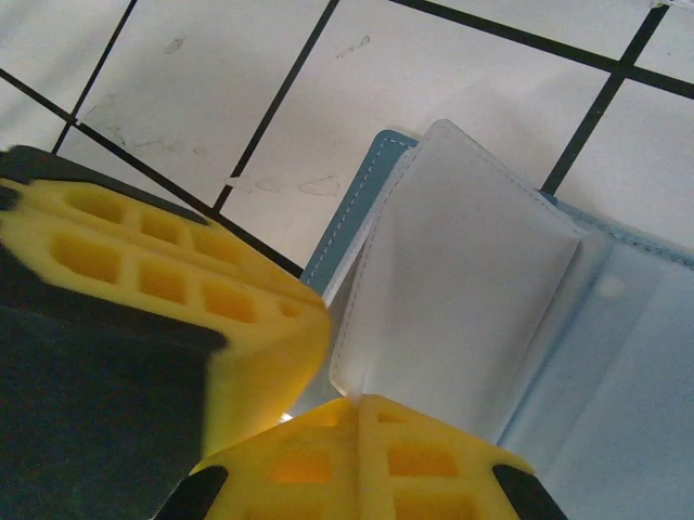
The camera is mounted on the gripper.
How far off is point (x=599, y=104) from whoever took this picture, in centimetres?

12.1

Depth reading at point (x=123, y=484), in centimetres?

6.8

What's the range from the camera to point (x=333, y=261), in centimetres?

14.3

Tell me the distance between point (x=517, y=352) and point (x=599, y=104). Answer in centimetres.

7.5

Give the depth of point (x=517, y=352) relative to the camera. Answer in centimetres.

11.8

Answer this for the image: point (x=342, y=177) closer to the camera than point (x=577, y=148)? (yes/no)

No.

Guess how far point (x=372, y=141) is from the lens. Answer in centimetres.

14.4

